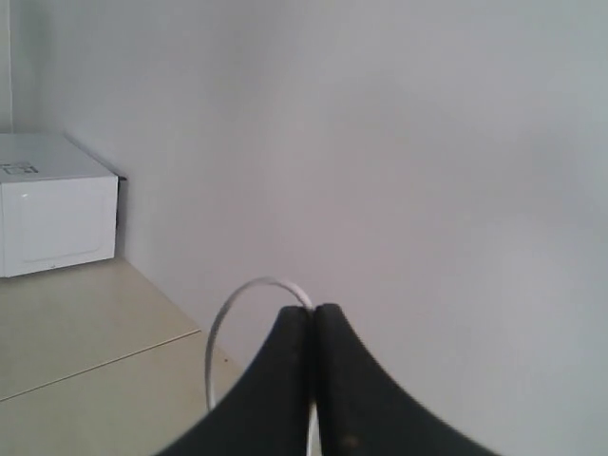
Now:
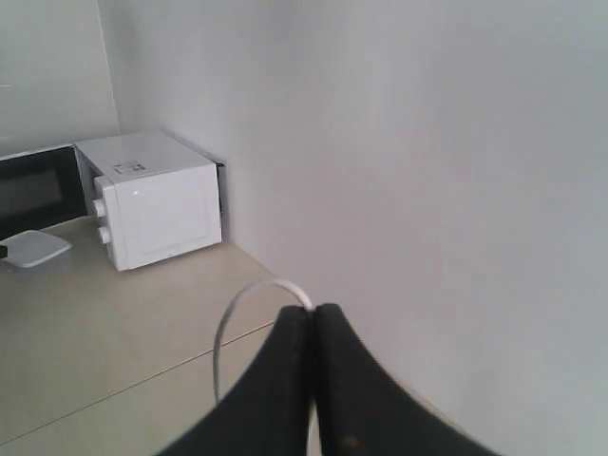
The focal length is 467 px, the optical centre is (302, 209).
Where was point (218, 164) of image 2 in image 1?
[121, 178]
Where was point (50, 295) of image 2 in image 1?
out of view
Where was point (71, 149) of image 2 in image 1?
out of view
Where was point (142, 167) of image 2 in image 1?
[35, 170]
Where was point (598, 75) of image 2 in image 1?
[464, 146]
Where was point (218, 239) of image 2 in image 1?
[110, 255]
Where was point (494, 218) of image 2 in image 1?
[375, 256]
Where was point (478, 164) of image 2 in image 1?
[366, 208]
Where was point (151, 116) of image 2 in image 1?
[52, 118]
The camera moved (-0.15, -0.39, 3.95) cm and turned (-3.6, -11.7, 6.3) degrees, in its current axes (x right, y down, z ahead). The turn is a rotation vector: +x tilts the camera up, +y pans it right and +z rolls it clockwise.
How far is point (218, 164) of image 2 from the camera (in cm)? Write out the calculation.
In image 1: (121, 178)
Lens distortion: small
Corrected for the turn = (121, 178) rotated by (3.6, 11.7, -6.3) degrees = (220, 165)
Disparity in x = 220 - 218 = 2 px, too small to triangulate
Depth ≈ 123.4 cm
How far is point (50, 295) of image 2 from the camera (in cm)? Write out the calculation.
In image 1: out of view, so can't triangulate
Depth ≈ 113.4 cm
